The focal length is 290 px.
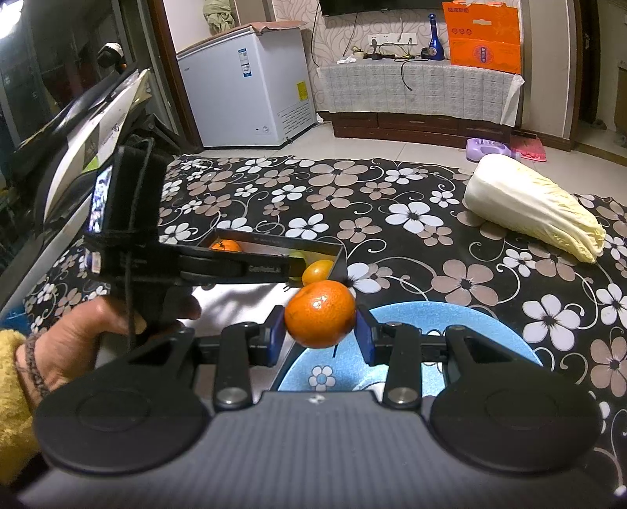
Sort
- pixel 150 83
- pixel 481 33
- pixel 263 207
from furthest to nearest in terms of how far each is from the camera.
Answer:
pixel 150 83 > pixel 481 33 > pixel 263 207

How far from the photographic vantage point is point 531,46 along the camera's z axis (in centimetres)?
114.2

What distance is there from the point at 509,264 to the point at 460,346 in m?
0.271

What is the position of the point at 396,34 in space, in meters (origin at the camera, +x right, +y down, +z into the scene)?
(0.540, -1.427, 1.589)

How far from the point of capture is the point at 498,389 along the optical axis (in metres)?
0.052

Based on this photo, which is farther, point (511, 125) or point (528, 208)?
point (511, 125)

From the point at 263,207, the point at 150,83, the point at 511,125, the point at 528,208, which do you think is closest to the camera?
the point at 528,208

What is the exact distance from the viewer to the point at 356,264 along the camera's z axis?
1.062ft

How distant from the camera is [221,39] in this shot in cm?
149.8

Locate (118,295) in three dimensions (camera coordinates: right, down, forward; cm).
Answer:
(-13.6, 3.7, 16.2)

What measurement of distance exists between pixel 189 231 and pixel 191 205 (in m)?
0.091

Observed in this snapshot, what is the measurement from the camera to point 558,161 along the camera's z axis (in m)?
1.317

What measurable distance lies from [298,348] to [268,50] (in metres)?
1.894

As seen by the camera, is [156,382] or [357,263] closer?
[156,382]

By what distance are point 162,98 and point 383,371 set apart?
2565 mm

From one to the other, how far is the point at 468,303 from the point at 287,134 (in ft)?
6.323

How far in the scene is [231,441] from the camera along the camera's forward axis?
0.138ft

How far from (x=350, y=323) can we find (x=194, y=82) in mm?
2313

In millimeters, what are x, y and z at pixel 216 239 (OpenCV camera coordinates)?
(-130, -2, 357)

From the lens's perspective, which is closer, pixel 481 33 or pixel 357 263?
pixel 357 263

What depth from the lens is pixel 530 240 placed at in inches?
11.77

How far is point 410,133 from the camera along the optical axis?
1.645m

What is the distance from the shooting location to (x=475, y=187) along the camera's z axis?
1.024 feet
